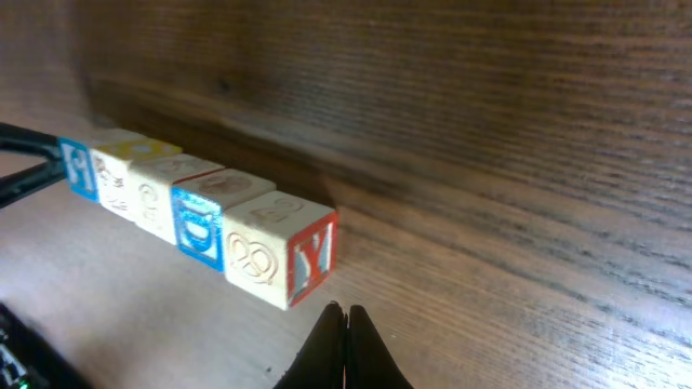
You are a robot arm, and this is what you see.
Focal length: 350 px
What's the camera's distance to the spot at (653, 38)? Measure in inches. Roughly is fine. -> 3
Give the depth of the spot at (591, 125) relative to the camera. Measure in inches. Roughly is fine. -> 3
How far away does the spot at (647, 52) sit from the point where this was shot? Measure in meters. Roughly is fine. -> 0.08
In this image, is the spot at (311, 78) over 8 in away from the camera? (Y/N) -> N.
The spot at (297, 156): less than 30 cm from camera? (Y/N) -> Y.
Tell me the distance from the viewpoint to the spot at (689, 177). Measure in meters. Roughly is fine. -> 0.08
